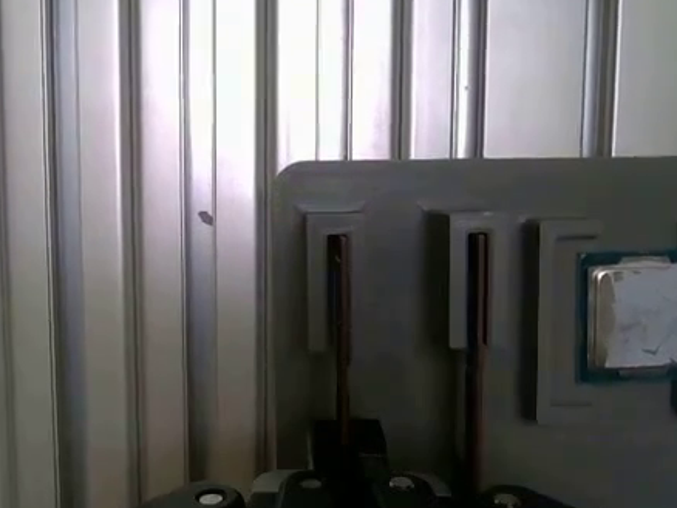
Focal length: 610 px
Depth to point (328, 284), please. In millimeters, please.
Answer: 165 millimeters
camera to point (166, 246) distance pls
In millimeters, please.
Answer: 177 millimeters
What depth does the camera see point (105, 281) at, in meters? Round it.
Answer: 0.18 meters
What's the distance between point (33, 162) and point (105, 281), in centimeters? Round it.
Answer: 4 centimeters
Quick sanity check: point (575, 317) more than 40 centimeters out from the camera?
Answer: nope
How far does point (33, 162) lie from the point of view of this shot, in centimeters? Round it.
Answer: 17 centimeters
